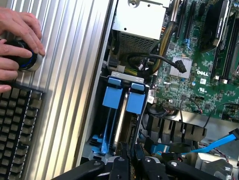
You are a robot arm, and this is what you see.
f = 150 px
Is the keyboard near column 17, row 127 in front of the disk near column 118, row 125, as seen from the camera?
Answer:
Nope
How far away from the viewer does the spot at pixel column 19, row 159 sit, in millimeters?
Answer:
318 mm
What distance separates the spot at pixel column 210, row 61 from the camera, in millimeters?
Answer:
337 mm
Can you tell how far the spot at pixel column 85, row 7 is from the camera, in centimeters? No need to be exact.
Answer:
36 cm
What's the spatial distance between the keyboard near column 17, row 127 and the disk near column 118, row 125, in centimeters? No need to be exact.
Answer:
25 cm
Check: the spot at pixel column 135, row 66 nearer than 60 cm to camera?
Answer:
Yep
